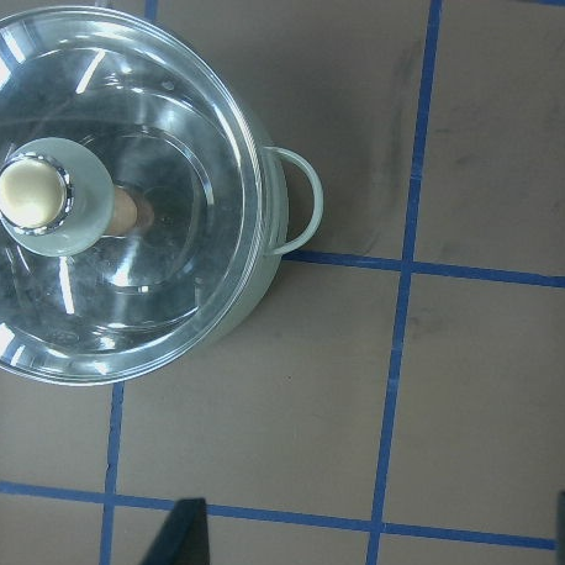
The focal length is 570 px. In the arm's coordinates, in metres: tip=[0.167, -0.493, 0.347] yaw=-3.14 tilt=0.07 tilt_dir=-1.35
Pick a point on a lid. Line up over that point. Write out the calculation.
Lid: pixel (173, 172)
Where the gripper would land: (356, 353)
Error right in the image ≈ -0.145 m
Error up in the image ≈ 0.153 m
Image right, in the arm's axes = (cos(yaw), sin(yaw)) = (cos(-3.14), sin(-3.14)) = (-1.000, -0.002)
Image up, in the arm's axes = (-sin(yaw), cos(yaw)) = (0.002, -1.000)
Move = error right × image right + error up × image up = -0.145 × (-1.000, -0.002) + 0.153 × (0.002, -1.000) = (0.145, -0.153) m
New position = tip + move = (0.167, -0.493) + (0.145, -0.153) = (0.312, -0.646) m
Distance to move = √(0.145² + (-0.153)²) = 0.211 m
Lined up before moving (within 0.02 m)? 0.211 ≥ 0.02, so no
